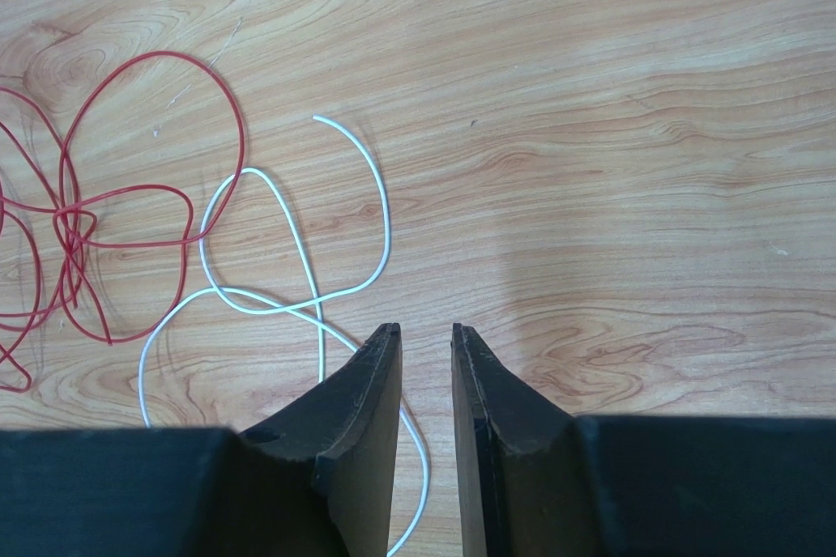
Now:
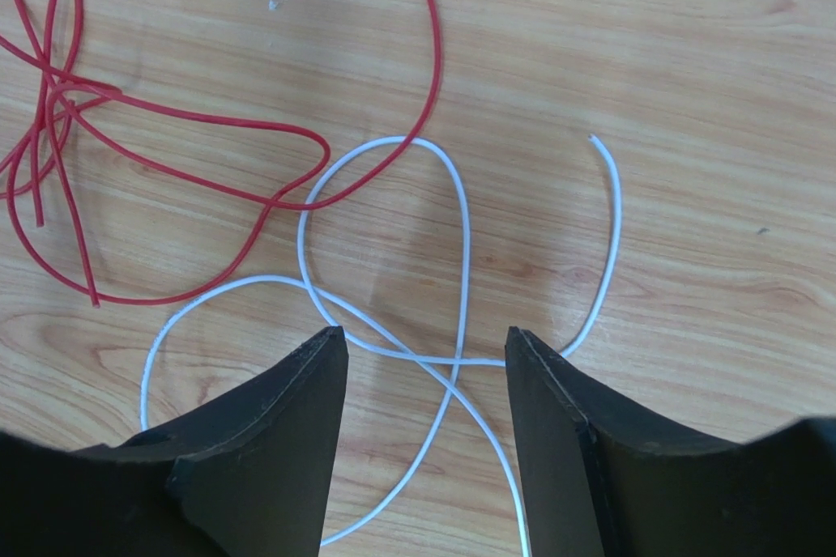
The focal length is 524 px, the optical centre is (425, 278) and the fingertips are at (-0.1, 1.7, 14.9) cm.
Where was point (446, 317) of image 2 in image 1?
[301, 275]
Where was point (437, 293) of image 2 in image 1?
[291, 261]
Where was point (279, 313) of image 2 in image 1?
[211, 315]
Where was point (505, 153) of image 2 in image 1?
[296, 153]
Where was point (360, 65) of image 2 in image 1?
[206, 143]
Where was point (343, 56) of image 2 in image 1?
[197, 142]
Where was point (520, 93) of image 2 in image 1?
[290, 114]
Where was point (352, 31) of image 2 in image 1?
[196, 126]
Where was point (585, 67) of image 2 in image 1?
[319, 79]
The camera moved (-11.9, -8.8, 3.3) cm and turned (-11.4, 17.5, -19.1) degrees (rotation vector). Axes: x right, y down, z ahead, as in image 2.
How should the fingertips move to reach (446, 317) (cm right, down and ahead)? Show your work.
Same point in image 1: (301, 275)
Lens distortion: small
Corrected for the turn = (301, 275) rotated by (11.4, -17.5, 19.1) degrees = (137, 86)
Parallax in x = 137 − 446 = -309 px
Pixels from centre = 137 − 425 = -288 px
Depth = (focal length × move right − pixels from centre × move ahead) / parallax = (524 × (-11.9) − (-288) × 3.3) / (-309) = (-6235.6 − (-950.4)) / (-309) = -5285.2 / (-309) = 17.1 cm
Right of the camera = (x − centre x) × depth / focal length = (446 − 425) × 17.1 / 524 = 0.7 cm
Down from the camera = (y − centre y) × depth / focal length = (317 − 278) × 17.1 / 524 = 1.3 cm
Offset = (right, down, depth) − fingertips = (0.7, 1.3, 17.1) − (-0.1, 1.7, 14.9) = (0.8, -0.4, 2.2) cm
Between the fingers? no
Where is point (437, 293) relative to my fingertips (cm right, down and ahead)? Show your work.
Same point in image 1: (291, 261)
Lens distortion: small
Corrected for the turn = (291, 261) rotated by (11.4, -17.5, 19.1) degrees = (128, 65)
Parallax in x = 128 − 437 = -309 px
Pixels from centre = 128 − 425 = -297 px
Depth = (focal length × move right − pixels from centre × move ahead) / parallax = (524 × (-11.9) − (-297) × 3.3) / (-309) = (-6235.6 − (-980.1)) / (-309) = -5255.5 / (-309) = 17.0 cm
Right of the camera = (x − centre x) × depth / focal length = (437 − 425) × 17.0 / 524 = 0.4 cm
Down from the camera = (y − centre y) × depth / focal length = (293 − 278) × 17.0 / 524 = 0.5 cm
Offset = (right, down, depth) − fingertips = (0.4, 0.5, 17.0) − (-0.1, 1.7, 14.9) = (0.5, -1.2, 2.1) cm
Between the fingers? no
